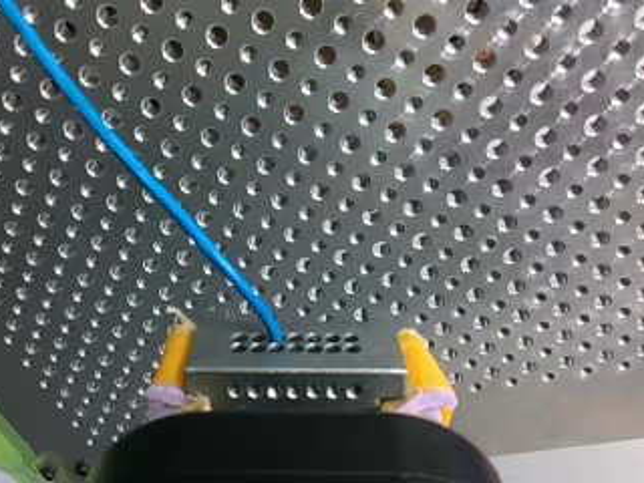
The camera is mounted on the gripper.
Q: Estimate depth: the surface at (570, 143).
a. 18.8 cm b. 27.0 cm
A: b.
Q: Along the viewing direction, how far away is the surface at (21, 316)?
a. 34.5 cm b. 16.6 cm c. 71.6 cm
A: a.
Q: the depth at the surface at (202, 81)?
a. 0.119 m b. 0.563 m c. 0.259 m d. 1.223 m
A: c.
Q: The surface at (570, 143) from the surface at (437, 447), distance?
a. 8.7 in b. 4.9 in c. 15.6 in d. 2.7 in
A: a.
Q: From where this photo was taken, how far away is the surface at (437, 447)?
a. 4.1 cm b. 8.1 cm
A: b.
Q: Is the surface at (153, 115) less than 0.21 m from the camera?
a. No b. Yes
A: a.
